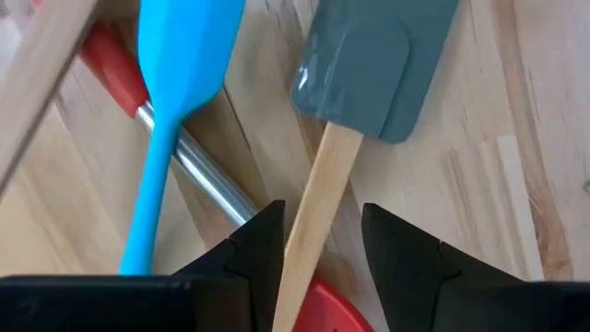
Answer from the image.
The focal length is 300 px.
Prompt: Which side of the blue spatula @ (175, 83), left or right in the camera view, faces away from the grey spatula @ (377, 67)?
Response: left

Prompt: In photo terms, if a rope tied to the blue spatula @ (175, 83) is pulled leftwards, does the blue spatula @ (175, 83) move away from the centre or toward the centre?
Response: away from the centre

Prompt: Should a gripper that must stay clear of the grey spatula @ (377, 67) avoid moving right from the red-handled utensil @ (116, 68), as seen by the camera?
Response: yes

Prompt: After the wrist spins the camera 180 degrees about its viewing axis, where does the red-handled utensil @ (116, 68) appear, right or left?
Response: right

